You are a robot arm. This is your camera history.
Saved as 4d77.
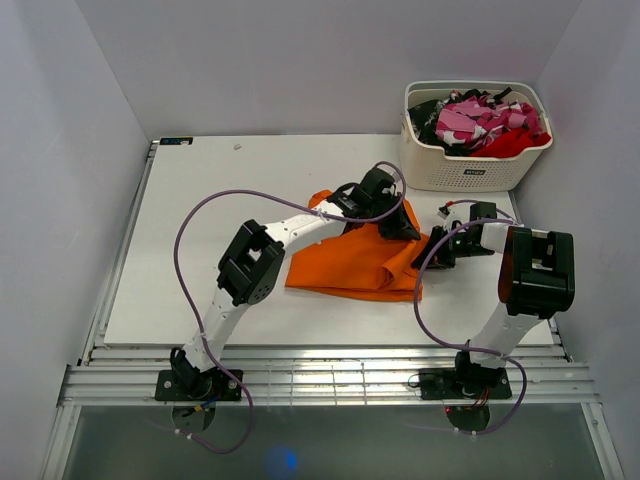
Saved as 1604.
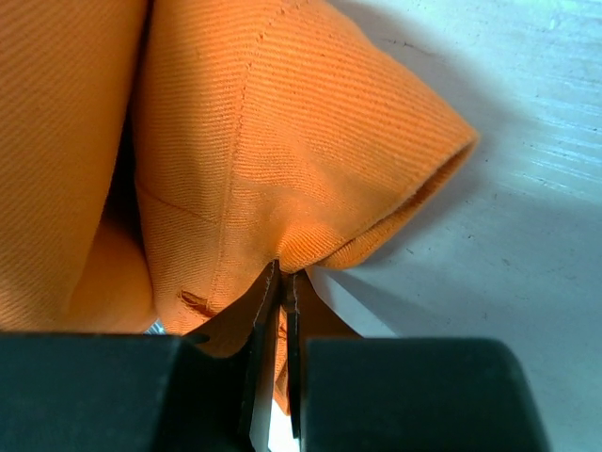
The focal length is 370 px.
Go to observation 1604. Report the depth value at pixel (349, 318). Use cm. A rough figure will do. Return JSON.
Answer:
{"estimate_cm": 15}
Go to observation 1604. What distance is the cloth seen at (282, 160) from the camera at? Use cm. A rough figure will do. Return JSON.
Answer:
{"estimate_cm": 11}
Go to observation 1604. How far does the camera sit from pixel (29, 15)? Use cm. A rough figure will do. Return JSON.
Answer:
{"estimate_cm": 8}
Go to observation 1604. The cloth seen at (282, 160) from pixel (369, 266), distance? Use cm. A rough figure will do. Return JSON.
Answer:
{"estimate_cm": 5}
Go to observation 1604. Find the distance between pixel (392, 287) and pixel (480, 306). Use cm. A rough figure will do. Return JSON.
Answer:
{"estimate_cm": 3}
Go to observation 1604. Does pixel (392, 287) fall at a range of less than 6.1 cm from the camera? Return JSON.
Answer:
{"estimate": false}
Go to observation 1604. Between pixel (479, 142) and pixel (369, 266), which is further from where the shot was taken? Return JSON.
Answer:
{"estimate": "pixel (369, 266)"}
